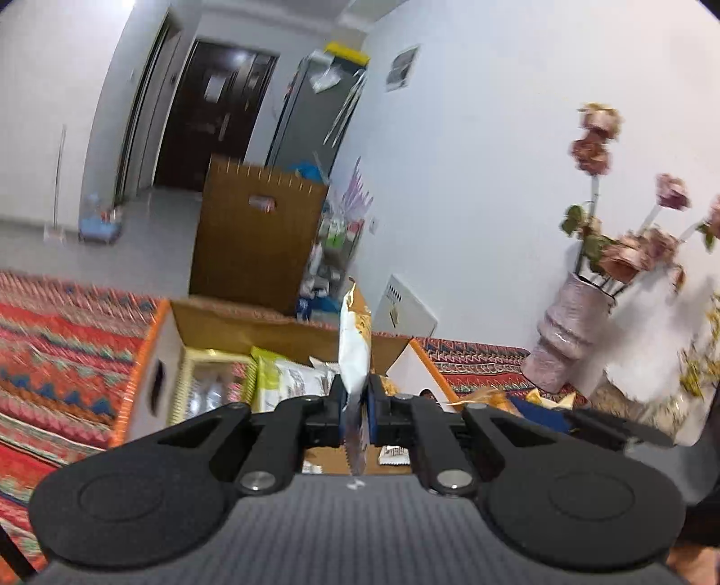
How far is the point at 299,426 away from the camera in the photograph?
0.271 ft

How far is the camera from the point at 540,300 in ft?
2.626

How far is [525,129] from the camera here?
0.883 metres

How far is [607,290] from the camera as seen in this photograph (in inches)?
20.12

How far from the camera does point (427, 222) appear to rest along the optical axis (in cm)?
135.3

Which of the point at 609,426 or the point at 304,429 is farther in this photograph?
the point at 609,426

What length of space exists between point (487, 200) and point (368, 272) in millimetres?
838

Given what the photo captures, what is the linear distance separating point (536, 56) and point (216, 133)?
12.862 ft

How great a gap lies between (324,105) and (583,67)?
2.219 metres

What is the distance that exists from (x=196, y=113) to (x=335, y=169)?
2376mm

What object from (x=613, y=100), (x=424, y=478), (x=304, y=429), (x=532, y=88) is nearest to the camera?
(x=424, y=478)

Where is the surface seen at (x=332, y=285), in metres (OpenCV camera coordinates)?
(-0.156, -0.088, 2.060)

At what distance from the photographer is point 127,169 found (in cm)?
271.3

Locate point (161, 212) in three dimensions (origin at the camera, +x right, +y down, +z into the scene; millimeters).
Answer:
(-1997, -888, 2927)

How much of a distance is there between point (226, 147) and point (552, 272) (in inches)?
163.70

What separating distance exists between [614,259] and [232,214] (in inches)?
37.51

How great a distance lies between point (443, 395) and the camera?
371mm

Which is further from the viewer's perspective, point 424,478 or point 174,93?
point 174,93

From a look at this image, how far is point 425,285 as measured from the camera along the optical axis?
1.296m

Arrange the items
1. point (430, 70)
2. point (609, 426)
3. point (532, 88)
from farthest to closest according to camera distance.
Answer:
point (430, 70) → point (532, 88) → point (609, 426)

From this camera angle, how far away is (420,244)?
4.528ft

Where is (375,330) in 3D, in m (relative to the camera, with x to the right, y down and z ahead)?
(0.080, 0.139, 1.547)

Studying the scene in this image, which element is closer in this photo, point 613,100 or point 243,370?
point 243,370
